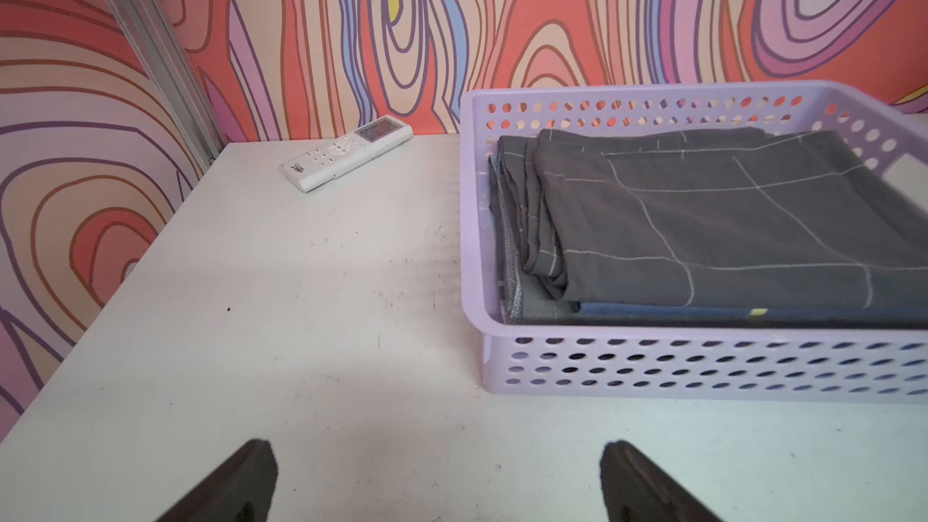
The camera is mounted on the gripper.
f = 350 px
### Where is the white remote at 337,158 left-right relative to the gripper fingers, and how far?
10.9 centimetres left

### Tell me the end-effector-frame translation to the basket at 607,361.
9.0 centimetres right, 3.5 centimetres down and 7.7 centimetres forward

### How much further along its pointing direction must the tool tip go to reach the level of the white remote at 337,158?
~33.5 centimetres

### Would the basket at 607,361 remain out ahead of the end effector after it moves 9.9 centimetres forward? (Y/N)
N

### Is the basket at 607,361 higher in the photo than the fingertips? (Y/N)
Y

